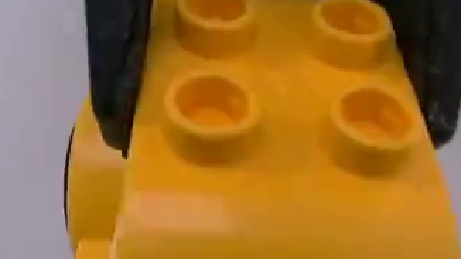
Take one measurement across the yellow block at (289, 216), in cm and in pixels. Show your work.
Actual size ≈ 3.3 cm
Endpoints: (122, 208), (454, 225)
Size in pixels = √((454 − 122)² + (225 − 208)²) = 332 px
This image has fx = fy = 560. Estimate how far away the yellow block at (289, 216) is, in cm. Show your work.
Distance = focal length × actual size ÷ size in pixels = 560 × 3.3 ÷ 332 = 5.6 cm
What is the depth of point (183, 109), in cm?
6.2
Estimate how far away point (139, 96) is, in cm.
6.6
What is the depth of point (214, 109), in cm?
6.4
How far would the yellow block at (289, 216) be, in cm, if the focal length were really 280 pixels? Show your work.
Distance = focal length × actual size ÷ size in pixels = 280 × 3.3 ÷ 332 = 2.8 cm
